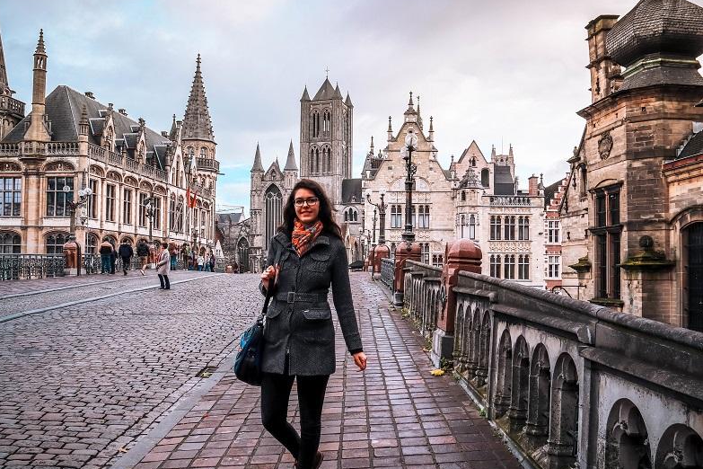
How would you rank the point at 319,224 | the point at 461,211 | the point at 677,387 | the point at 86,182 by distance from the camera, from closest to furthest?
the point at 677,387 → the point at 319,224 → the point at 86,182 → the point at 461,211

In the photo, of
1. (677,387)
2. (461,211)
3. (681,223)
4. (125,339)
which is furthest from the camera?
(461,211)

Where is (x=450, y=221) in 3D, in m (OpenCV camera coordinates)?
(9.35, -1.21, 54.37)

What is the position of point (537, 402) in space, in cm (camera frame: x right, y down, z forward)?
(126, 114, 389)

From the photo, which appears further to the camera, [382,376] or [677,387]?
[382,376]

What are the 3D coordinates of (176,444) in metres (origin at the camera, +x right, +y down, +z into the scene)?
(-1.47, 1.76, 4.66)

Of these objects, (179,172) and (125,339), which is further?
(179,172)

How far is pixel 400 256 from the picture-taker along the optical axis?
1599 centimetres

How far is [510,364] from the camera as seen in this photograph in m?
4.63

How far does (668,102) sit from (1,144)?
4470 cm

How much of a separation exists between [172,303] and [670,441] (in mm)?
14982

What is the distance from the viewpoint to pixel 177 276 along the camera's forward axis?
30165 millimetres

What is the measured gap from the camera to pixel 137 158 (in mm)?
50344

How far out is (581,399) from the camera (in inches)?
119

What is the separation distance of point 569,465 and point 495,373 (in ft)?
4.61

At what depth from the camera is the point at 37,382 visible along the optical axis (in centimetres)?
660

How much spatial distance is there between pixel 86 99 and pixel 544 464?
53630 mm

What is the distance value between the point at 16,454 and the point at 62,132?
4563cm

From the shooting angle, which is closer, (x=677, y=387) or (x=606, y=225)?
(x=677, y=387)

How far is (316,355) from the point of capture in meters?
3.38

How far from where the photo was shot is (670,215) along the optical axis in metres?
18.1

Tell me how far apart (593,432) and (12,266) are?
1065 inches

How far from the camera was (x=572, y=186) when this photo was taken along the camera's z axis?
23.6 meters
